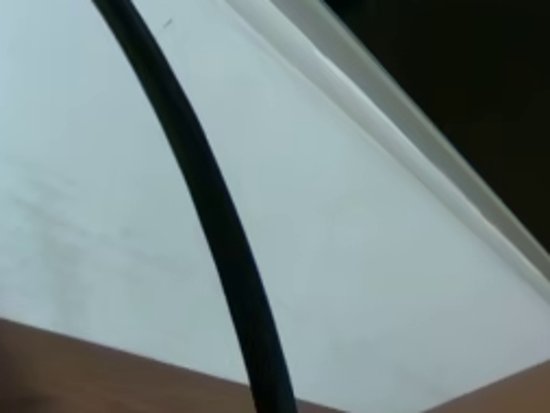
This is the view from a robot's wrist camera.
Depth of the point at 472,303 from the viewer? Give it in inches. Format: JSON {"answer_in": 32.3}
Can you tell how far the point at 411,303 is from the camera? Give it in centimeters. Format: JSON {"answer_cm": 78.1}
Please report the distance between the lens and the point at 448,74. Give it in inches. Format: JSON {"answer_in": 40.5}
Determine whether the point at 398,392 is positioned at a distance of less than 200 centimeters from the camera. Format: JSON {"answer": true}
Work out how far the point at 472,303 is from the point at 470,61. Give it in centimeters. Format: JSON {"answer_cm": 37.5}
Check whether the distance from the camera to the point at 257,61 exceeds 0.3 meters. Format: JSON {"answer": true}
